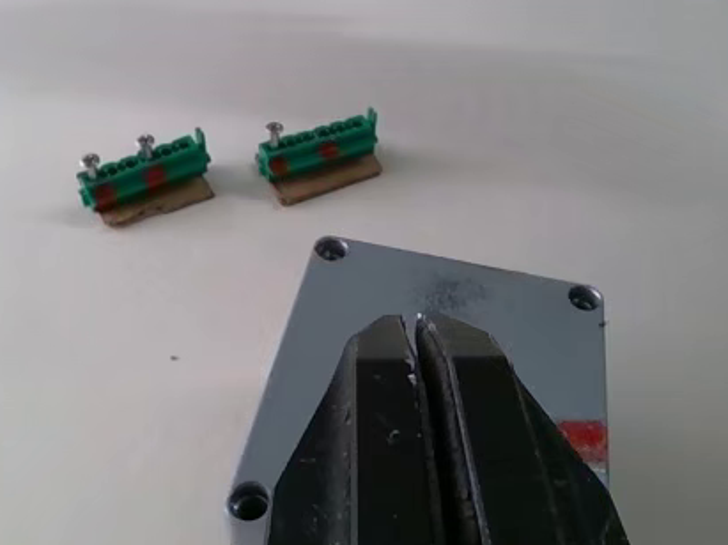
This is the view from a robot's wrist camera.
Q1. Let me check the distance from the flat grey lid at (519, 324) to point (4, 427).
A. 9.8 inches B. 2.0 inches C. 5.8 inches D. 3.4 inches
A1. C. 5.8 inches

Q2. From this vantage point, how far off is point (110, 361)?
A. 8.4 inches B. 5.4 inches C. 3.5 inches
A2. A. 8.4 inches

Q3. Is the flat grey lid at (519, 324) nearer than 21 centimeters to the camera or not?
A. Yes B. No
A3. A. Yes

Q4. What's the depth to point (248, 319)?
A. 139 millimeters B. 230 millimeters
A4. B. 230 millimeters

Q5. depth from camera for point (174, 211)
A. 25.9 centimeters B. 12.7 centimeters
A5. A. 25.9 centimeters

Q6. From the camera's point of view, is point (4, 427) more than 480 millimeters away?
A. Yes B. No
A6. B. No

